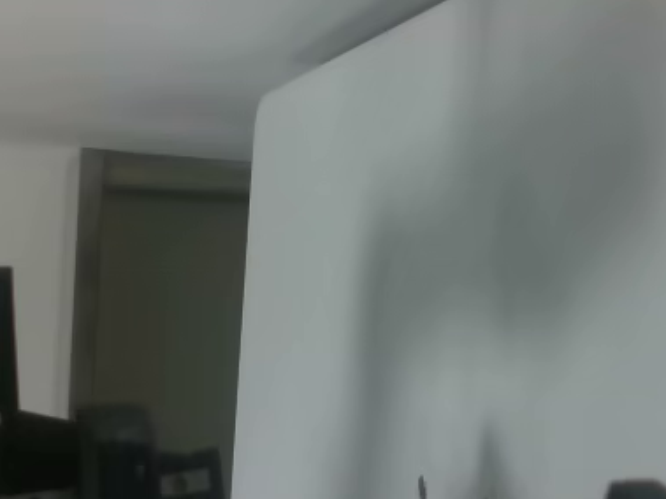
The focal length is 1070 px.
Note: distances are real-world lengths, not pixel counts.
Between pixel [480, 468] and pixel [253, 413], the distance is 16.5 inches.
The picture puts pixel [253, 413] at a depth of 32.2 inches.
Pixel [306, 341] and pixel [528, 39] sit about 12.1 inches from each other.
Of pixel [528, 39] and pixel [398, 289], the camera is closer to pixel [528, 39].
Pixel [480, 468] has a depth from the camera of 16.5 inches.
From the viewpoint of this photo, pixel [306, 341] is 26.9 inches away.
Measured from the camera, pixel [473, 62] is 18.6 inches away.
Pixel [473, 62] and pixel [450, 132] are 1.3 inches apart.
